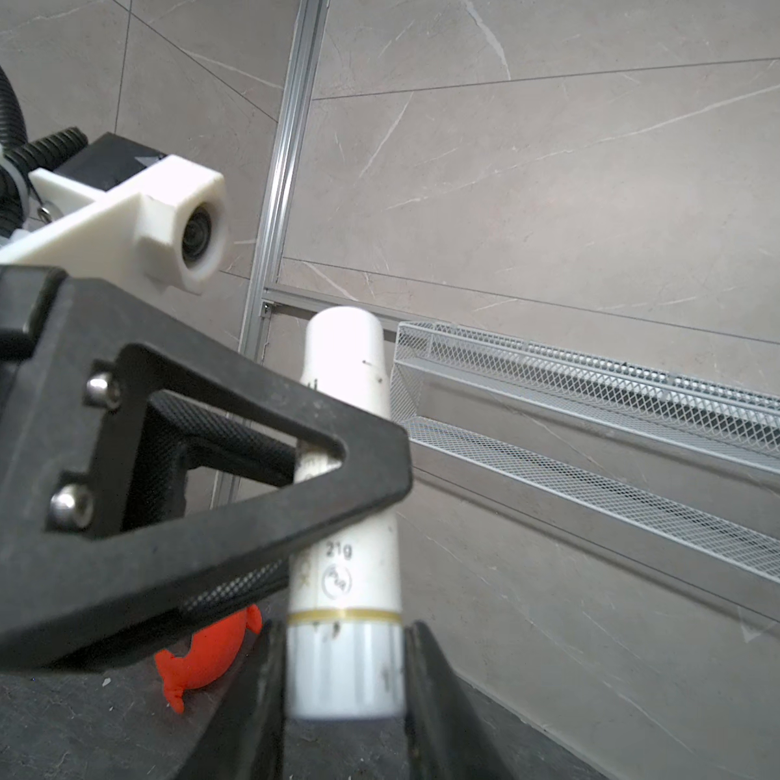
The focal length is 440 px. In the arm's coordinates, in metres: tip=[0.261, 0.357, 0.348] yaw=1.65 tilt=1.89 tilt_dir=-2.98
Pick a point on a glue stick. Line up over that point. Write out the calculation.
Glue stick: pixel (344, 540)
Going straight down, the gripper lands at: (342, 640)
Offset right in the picture ~ -0.005 m
Offset up in the picture ~ -0.001 m
Picture right, in the arm's axes = (cos(yaw), sin(yaw)) = (cos(1.65), sin(1.65)) = (-0.079, 0.997)
Picture up, in the arm's axes = (-sin(yaw), cos(yaw)) = (-0.997, -0.079)
Move = offset right * picture right + offset up * picture up = -0.005 * (-0.079, 0.997) + (-0.001) * (-0.997, -0.079) = (0.001, -0.005) m
New position = tip + move = (0.261, 0.357) + (0.001, -0.005) = (0.262, 0.352) m
Length of the move = sqrt(0.001**2 + (-0.005)**2) = 0.005 m
Already lined up (within 0.02 m)? 0.005 < 0.02, so yes
